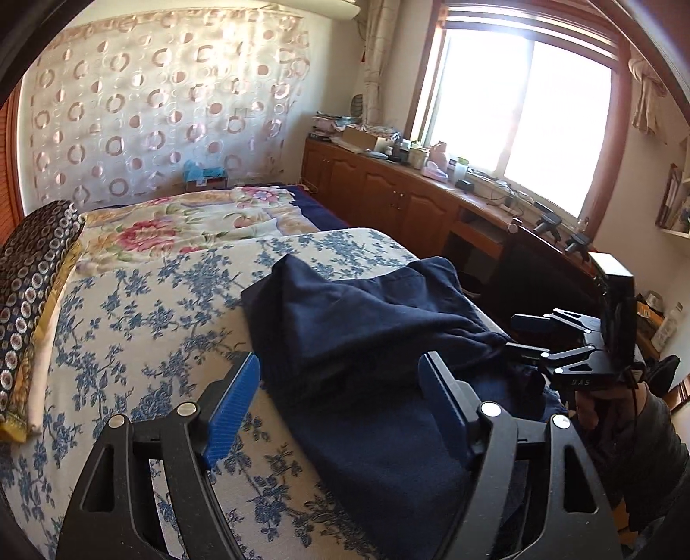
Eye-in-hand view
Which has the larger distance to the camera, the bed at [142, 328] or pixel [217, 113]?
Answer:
Pixel [217, 113] is the farther one.
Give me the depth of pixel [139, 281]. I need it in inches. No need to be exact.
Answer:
11in from the camera.
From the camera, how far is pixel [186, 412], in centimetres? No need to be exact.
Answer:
7cm or so.
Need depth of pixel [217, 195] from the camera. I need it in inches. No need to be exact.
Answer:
Roughly 46in from the viewpoint.
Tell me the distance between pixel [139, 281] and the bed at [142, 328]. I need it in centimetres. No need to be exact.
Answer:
Close to 9cm.
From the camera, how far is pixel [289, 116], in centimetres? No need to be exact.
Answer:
It's roughly 173cm from the lens.
